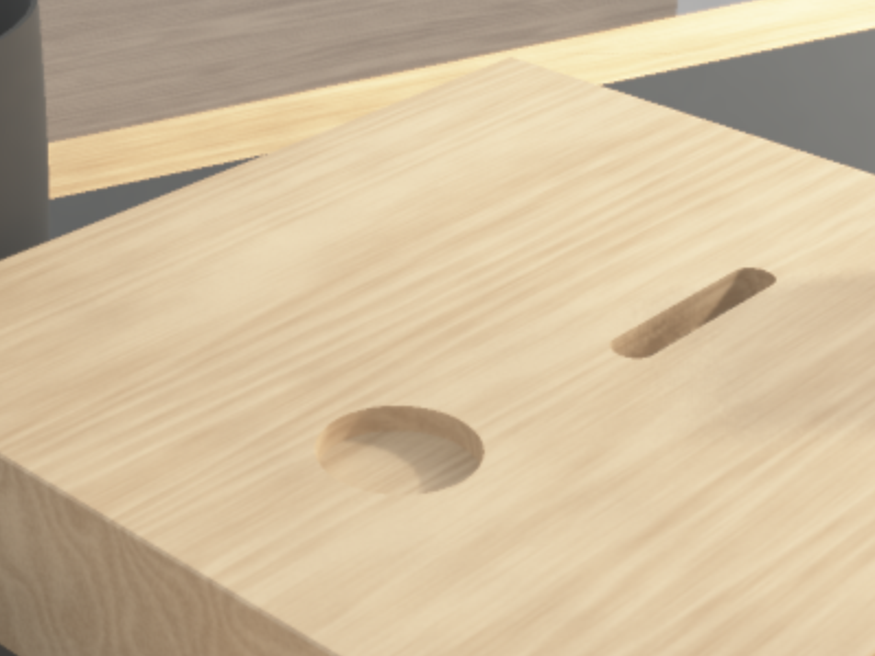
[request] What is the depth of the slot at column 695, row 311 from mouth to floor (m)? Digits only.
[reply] 0.008
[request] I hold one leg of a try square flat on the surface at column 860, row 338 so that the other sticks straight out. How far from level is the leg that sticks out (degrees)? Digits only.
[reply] 90
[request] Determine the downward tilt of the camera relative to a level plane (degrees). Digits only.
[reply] 28
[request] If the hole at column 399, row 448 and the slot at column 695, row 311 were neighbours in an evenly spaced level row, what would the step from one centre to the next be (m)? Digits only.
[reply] 0.077
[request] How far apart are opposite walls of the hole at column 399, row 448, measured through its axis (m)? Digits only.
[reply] 0.029
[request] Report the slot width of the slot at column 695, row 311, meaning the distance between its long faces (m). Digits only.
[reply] 0.009
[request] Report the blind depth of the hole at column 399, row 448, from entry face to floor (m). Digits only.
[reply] 0.005
